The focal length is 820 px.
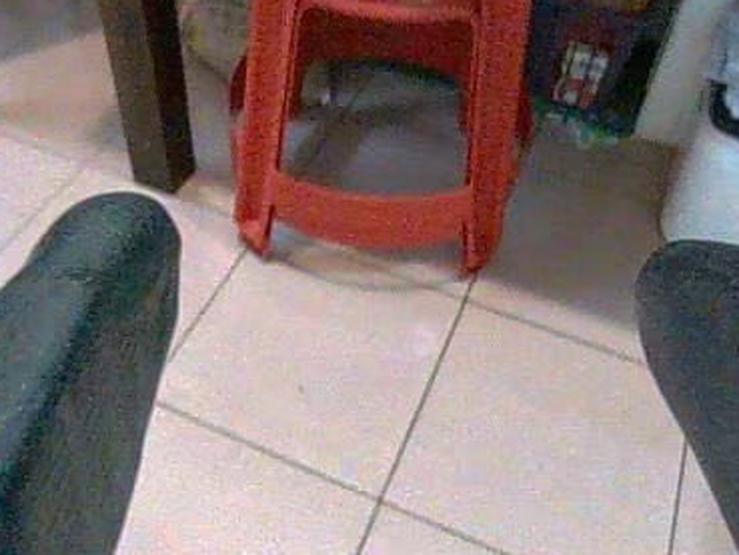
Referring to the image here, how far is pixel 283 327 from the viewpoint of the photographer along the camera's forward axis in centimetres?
96.0

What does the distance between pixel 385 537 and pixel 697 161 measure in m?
0.56

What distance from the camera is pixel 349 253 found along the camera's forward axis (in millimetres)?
1037

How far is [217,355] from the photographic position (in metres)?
0.93

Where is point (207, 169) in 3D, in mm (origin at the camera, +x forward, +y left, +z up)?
(1114, 223, 150)

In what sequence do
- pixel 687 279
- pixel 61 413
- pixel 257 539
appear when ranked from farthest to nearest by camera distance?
pixel 257 539, pixel 687 279, pixel 61 413

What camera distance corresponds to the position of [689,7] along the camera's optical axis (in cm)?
103.0

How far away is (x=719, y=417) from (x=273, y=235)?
0.97 metres

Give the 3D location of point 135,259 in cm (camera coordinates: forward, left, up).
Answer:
(8.6, 2.5, 0.2)

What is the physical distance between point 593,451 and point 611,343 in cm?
14.2

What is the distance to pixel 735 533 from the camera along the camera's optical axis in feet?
0.28

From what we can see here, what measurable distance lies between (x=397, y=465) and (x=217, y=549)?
0.20m

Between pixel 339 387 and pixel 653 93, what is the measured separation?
63.1 centimetres

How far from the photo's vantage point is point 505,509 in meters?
0.85

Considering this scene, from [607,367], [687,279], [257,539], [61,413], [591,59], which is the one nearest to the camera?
[61,413]

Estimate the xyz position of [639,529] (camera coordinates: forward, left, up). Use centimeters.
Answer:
(84.2, -27.1, -25.1)

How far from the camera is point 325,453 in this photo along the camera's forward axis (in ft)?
2.85

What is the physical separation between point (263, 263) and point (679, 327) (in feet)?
3.07

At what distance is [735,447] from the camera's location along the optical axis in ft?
0.28

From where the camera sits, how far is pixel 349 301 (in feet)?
3.25

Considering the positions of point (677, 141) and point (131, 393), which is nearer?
point (131, 393)

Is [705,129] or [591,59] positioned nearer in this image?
[705,129]

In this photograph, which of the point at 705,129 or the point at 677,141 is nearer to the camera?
the point at 705,129
